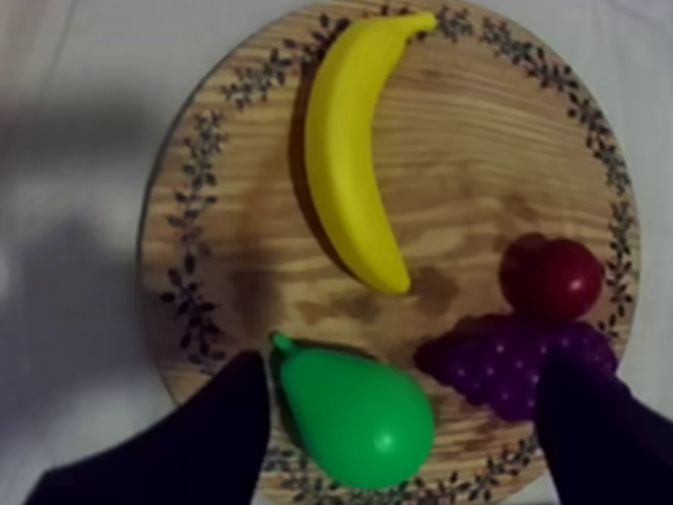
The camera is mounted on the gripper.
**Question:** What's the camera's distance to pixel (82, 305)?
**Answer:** 27.6 cm

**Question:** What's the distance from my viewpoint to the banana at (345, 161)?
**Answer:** 27.0 cm

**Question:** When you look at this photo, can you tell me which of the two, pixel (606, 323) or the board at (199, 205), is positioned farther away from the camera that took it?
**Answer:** pixel (606, 323)

